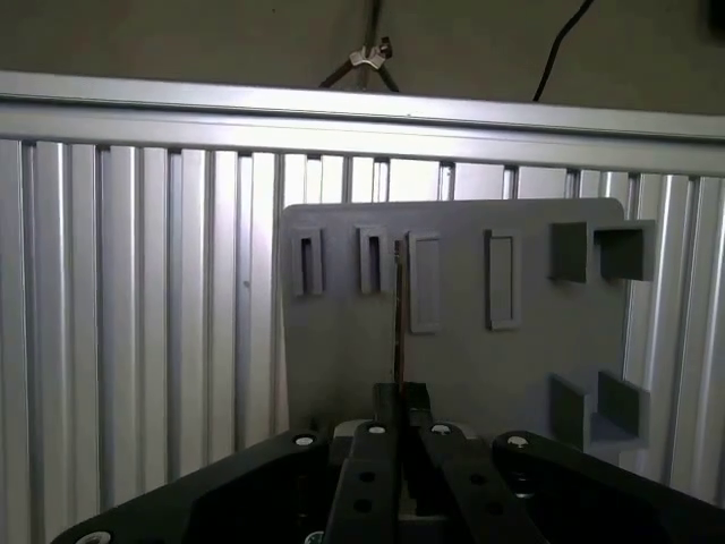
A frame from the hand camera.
Comparing how far pixel (188, 460) and pixel (131, 513) are from the camera, the farther is pixel (188, 460).
Measured from the camera, the farther of pixel (188, 526) and pixel (272, 367) is pixel (272, 367).
Straight-line distance, pixel (646, 213) to the grey fixture plate at (341, 341): twenty centimetres.
Along the camera's viewing axis, the grey fixture plate at (341, 341) is twenty-six centimetres out.
Pixel (646, 213) appears at a camera distance of twenty-eight centimetres.
Going straight from pixel (188, 460) to pixel (272, 367) covers eight centimetres.
The camera sees pixel (173, 371) at a depth of twenty-seven centimetres.
